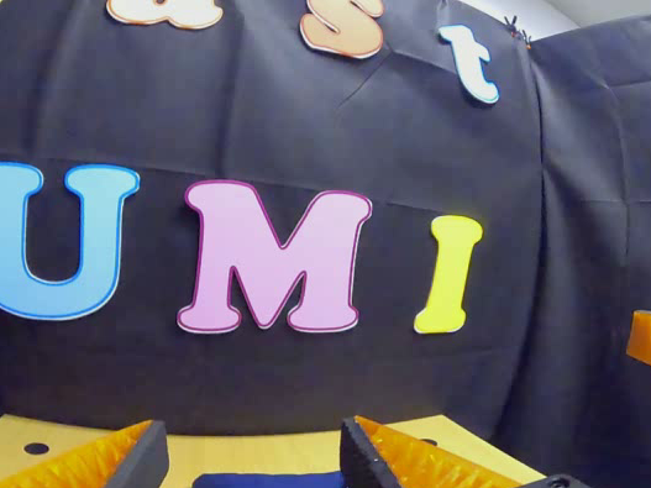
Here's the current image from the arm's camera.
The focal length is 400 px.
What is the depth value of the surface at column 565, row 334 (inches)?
Roughly 36.4 in.
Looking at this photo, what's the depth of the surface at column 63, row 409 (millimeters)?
Depth: 617 mm.
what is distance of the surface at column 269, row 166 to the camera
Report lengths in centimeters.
Its depth is about 70.8 cm.
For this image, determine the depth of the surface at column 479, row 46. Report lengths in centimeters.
88.2 cm.
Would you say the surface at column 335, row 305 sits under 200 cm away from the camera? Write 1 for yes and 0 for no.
1
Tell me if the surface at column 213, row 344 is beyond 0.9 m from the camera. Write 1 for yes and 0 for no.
0
